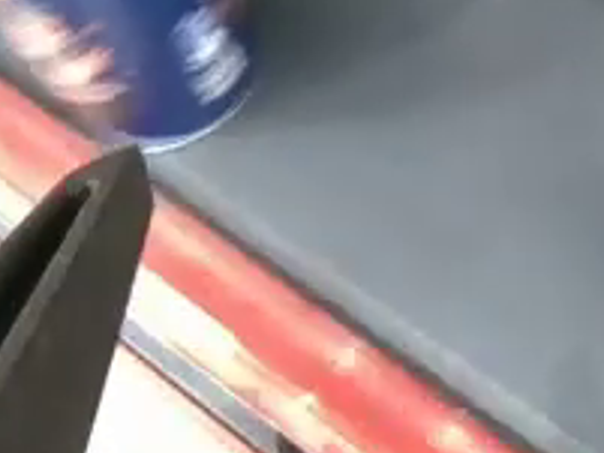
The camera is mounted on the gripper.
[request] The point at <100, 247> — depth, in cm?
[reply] Roughly 10.3 cm.
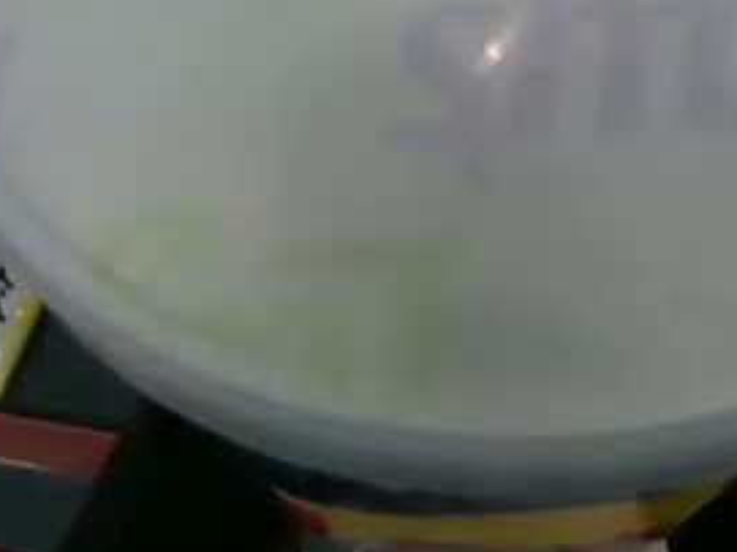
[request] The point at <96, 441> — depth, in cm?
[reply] Roughly 52.3 cm.
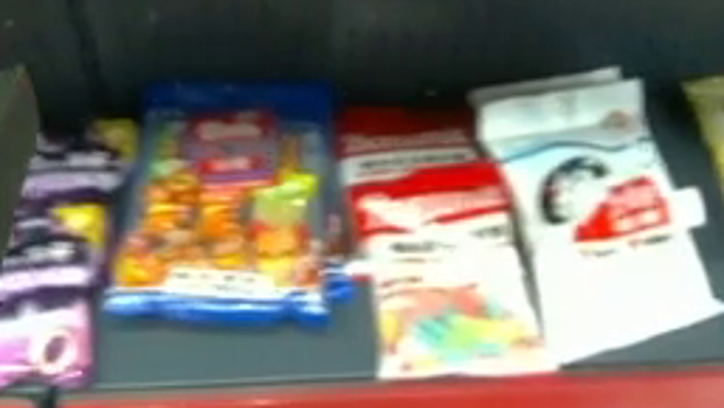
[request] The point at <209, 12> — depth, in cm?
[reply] Roughly 76.2 cm.
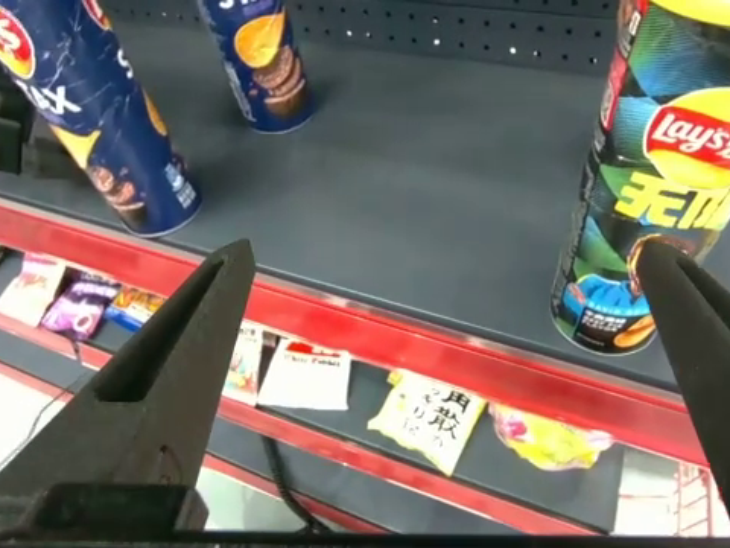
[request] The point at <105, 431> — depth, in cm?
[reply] Roughly 7.0 cm.
